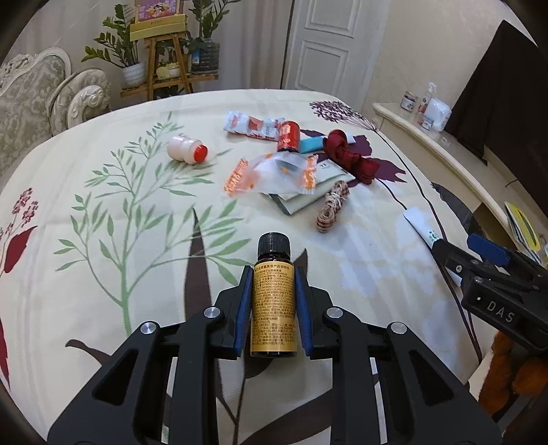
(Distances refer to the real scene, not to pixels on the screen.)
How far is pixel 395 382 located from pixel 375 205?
0.168 metres

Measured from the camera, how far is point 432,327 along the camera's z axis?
0.113 metres

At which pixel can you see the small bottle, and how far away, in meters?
(273, 301), 0.097 meters

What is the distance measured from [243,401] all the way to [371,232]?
15.7 cm

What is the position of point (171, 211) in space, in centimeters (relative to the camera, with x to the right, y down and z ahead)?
(-8.3, -0.7, 15.5)

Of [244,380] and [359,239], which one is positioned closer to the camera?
[244,380]

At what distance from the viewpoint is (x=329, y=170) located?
0.197 meters

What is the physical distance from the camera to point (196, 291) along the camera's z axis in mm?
120

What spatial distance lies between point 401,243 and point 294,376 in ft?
0.452

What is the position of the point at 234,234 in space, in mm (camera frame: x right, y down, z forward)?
(-29, 10, 150)

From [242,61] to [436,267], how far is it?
2.063m

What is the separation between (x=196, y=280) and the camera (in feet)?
0.408

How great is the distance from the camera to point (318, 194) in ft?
0.576

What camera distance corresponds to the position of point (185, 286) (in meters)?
0.121

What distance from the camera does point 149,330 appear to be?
2.37 inches

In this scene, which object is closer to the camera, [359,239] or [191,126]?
[359,239]

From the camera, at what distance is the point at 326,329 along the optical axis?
0.071 metres

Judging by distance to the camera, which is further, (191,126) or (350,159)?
(191,126)
